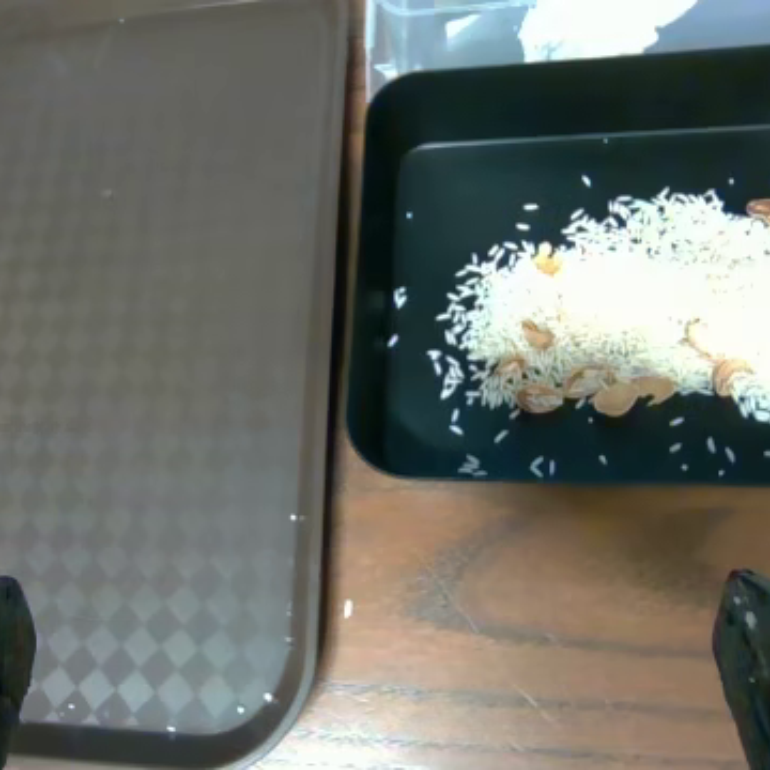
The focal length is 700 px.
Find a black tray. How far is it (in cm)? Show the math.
Position in the image: (719, 120)
Opposite edges: (699, 54), (699, 482)
Span in the image = 482 − 54 = 428 px
Physical span ≈ 18.1 cm
Distance = focal length × physical span ÷ span in the image = 700 × 18.1 ÷ 428 = 29.6 cm
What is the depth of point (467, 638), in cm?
27.5
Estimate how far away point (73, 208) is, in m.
0.373
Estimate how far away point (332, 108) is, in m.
0.364
